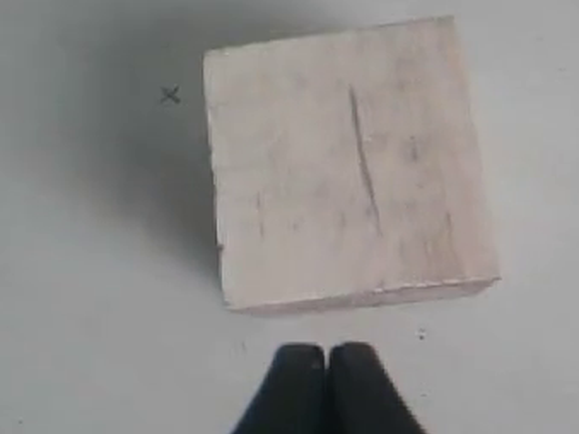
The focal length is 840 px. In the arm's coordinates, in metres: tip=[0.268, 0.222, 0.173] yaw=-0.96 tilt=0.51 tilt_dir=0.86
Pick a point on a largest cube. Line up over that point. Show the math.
Largest cube: pixel (350, 161)
Going straight down, the gripper lands at: (380, 329)
Error right in the image ≈ -0.005 m
Error up in the image ≈ 0.051 m
Image right, in the arm's axes = (cos(yaw), sin(yaw)) = (cos(-0.96), sin(-0.96)) = (0.574, -0.819)
Image up, in the arm's axes = (-sin(yaw), cos(yaw)) = (0.819, 0.574)
Move = error right × image right + error up × image up = -0.005 × (0.574, -0.819) + 0.051 × (0.819, 0.574) = (0.039, 0.033) m
Target = tip + move = (0.268, 0.222) + (0.039, 0.033) = (0.307, 0.255) m
Distance to move = √(0.039² + 0.033²) = 0.051 m
Lined up to begin with (within 0.02 m)? 0.051 ≥ 0.02, so no
